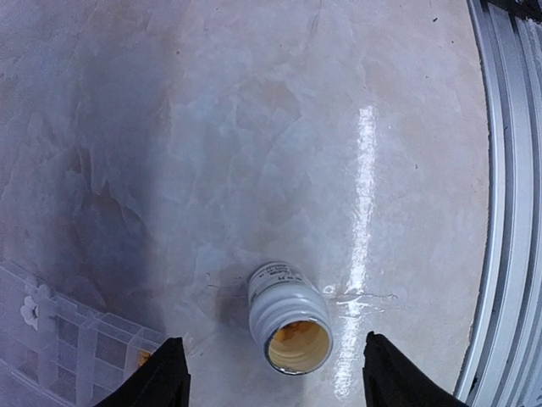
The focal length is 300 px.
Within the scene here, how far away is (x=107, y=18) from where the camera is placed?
0.129 m

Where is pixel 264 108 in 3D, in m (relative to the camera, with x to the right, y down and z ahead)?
(-0.003, -0.043, 0.132)

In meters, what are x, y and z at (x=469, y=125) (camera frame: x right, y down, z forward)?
(0.109, -0.043, 0.137)

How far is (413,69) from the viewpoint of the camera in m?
0.136

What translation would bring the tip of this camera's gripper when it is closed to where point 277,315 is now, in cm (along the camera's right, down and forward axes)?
(0.0, -1.5, -0.2)

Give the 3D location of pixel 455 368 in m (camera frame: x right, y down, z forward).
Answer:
(0.109, 0.098, 0.136)

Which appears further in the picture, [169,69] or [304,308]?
[169,69]

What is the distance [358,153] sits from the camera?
5.27 inches

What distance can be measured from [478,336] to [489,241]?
5.7cm

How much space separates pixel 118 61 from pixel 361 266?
0.159 m

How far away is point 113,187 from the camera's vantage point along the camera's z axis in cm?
12.9

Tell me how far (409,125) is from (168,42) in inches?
5.03

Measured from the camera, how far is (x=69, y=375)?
0.126 m

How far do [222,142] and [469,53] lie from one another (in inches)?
6.13

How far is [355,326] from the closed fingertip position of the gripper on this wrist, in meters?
0.056

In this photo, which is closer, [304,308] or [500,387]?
[304,308]

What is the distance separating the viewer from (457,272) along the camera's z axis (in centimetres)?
13.6

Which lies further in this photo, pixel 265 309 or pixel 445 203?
pixel 445 203

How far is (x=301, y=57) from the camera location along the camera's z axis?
13.3 cm

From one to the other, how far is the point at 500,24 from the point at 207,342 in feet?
0.884

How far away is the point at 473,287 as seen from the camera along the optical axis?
0.448ft

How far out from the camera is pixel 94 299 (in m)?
0.128

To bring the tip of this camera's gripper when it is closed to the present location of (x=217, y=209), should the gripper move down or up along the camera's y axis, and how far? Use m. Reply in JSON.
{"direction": "up", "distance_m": 0.048}

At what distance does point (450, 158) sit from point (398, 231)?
0.049 m

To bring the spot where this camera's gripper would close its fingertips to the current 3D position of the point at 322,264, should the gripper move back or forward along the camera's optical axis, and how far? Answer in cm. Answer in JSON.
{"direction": "forward", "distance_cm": 3.9}
